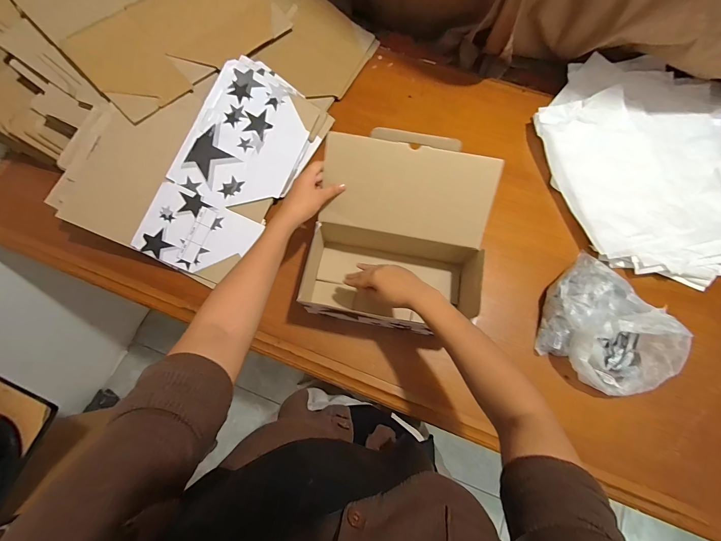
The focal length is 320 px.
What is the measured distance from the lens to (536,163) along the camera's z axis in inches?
27.02

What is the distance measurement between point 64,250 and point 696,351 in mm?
1271

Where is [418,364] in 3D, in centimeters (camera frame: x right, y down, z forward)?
(10.9, 17.6, 59.2)

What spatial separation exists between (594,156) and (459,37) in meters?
0.434

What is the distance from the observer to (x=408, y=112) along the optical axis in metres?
0.736

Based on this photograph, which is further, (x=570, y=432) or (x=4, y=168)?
(x=4, y=168)

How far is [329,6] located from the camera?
2.489 ft

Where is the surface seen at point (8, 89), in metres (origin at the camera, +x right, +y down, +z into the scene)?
(-0.656, -0.338, 0.592)

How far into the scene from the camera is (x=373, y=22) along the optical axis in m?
0.983

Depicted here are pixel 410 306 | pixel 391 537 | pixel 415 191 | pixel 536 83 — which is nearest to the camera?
pixel 391 537

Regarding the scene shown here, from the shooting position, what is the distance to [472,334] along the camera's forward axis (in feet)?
1.330

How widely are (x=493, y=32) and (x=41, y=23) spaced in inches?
34.86

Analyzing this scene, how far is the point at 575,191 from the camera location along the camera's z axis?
25.82 inches

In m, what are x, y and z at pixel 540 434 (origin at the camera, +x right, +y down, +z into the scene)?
(0.177, 0.162, 0.312)

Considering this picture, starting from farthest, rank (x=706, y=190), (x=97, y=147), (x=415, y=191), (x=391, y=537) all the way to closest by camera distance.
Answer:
(x=706, y=190), (x=97, y=147), (x=415, y=191), (x=391, y=537)

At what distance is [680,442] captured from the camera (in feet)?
1.798

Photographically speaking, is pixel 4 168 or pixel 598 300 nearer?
pixel 598 300

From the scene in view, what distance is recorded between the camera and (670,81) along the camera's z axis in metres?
0.700

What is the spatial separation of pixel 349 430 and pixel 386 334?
27.0cm

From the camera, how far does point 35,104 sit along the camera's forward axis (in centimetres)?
59.9

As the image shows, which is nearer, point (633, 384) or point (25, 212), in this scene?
point (633, 384)

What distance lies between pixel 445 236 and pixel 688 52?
22.91 inches

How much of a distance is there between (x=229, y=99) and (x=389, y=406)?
0.663 meters
